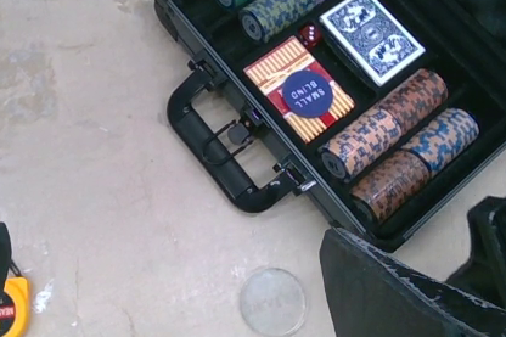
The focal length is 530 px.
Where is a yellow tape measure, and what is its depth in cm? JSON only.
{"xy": [10, 324], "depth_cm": 41.4}
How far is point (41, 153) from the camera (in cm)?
48.1
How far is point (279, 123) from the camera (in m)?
0.463
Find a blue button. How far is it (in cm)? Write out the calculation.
Position in the image: (307, 91)
Endpoints: (282, 94), (332, 94)
Size in the image = 332 - 282 = 50 px
Real size ~ 4.8 cm
Distance = focal length * real size / size in the image = 530 * 4.8 / 50 = 50.9 cm
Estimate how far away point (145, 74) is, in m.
0.515
